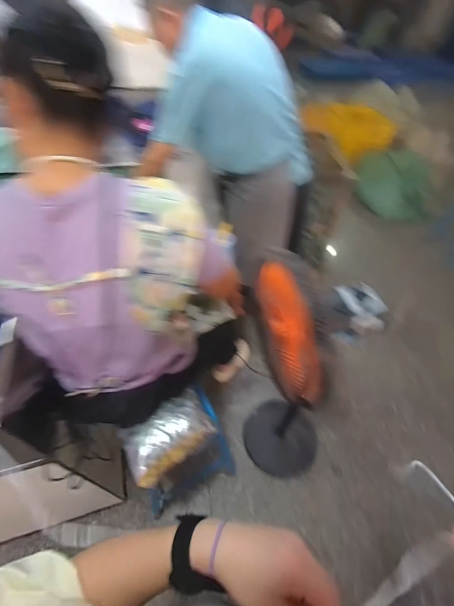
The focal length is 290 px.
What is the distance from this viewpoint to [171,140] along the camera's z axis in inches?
41.90

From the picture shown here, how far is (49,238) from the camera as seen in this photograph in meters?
0.430

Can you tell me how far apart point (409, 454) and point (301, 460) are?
49.1 centimetres

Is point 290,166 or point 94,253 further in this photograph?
point 290,166

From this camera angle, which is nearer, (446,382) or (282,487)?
(282,487)

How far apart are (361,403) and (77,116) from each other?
1.587 meters

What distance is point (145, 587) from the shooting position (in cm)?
27.8

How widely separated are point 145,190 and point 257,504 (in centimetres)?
125.6

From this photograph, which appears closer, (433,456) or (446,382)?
(433,456)

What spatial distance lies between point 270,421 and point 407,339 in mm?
1060

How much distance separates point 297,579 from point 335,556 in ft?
3.809

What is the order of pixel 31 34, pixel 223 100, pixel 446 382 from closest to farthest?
1. pixel 31 34
2. pixel 223 100
3. pixel 446 382

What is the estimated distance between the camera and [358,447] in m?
1.336

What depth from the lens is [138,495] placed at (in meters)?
1.191

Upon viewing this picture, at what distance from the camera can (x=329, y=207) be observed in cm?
166.5

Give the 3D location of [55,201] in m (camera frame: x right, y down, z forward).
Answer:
(-0.250, -0.148, 0.422)

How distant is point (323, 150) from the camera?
1605 mm

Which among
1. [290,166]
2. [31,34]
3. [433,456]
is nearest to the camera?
[31,34]

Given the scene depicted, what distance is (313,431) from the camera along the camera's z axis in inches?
53.38

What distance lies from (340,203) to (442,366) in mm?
1179

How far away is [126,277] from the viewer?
1.556 feet

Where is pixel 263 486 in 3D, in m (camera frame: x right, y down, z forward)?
(0.154, 0.778, 1.227)

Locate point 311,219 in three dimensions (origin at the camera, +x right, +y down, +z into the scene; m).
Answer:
(0.470, -0.463, 1.609)
